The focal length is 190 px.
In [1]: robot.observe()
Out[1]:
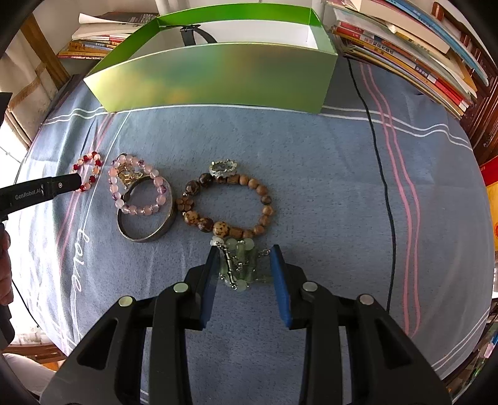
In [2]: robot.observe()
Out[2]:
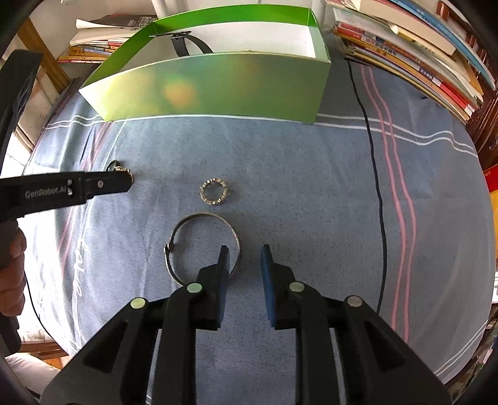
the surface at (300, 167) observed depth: 6.1 inches
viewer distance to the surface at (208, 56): 4.4 inches
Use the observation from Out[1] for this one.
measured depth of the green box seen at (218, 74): 5.7 inches
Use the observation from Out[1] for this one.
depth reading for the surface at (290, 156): 6.2 inches
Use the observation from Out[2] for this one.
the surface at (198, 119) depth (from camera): 7.2 inches
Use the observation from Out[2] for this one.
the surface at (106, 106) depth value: 6.8 inches
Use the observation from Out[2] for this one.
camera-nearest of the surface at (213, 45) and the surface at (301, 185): the surface at (301, 185)
